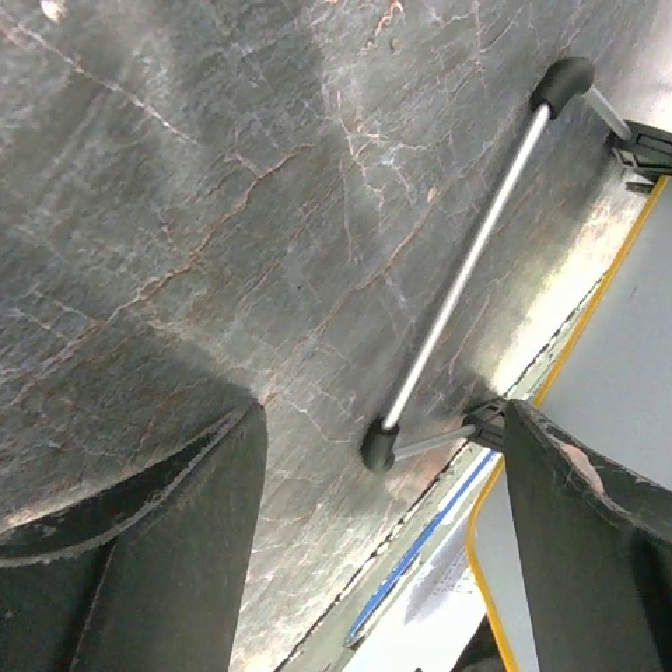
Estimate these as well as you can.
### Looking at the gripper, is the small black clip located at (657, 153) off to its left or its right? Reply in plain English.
My answer: right.

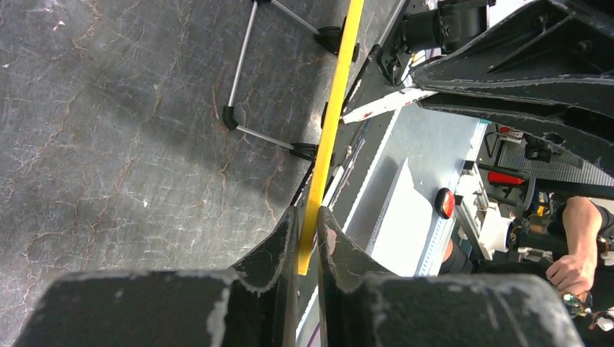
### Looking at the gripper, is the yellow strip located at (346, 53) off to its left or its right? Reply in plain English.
My answer: right.

